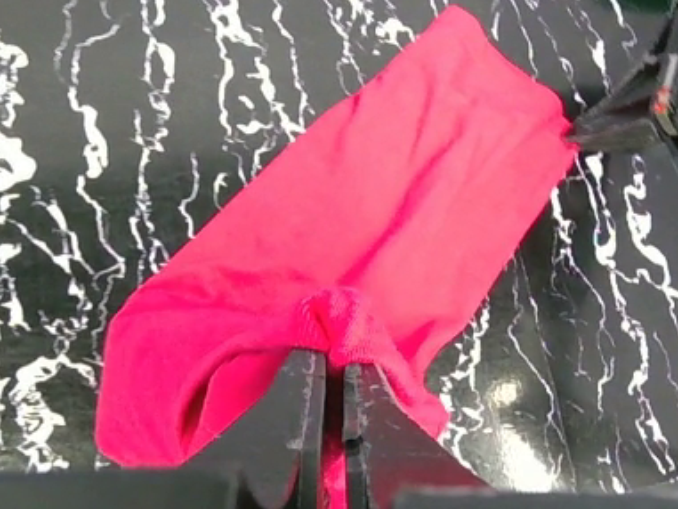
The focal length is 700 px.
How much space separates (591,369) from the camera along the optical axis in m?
0.52

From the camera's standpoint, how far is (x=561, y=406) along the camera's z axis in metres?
0.50

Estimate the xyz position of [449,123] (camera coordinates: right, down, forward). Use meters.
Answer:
(0.085, -0.100, 0.537)

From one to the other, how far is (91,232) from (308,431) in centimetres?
38.9

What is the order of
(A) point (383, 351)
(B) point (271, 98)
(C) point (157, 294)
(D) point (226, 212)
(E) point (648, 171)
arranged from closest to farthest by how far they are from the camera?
1. (A) point (383, 351)
2. (C) point (157, 294)
3. (D) point (226, 212)
4. (B) point (271, 98)
5. (E) point (648, 171)

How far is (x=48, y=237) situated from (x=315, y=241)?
0.17m

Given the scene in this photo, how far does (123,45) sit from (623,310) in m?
0.42

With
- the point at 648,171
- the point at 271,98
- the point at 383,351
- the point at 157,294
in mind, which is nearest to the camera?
the point at 383,351

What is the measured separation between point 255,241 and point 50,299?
0.13m

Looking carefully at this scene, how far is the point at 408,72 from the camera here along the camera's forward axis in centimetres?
54.5

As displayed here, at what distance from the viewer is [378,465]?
8.3 centimetres

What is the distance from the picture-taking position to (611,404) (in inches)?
20.07

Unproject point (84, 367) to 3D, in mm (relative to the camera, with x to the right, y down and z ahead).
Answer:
(-157, 70, 427)

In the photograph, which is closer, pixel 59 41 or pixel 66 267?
pixel 66 267

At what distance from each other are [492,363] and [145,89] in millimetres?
314

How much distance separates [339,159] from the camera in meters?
0.50

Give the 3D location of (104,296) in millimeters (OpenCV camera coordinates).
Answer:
(-149, 27, 442)

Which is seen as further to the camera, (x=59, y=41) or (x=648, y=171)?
(x=648, y=171)

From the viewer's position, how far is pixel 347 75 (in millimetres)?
537

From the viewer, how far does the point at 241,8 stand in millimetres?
532

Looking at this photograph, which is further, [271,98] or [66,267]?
[271,98]

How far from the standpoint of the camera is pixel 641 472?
49.9 centimetres

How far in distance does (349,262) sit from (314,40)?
18.5 cm
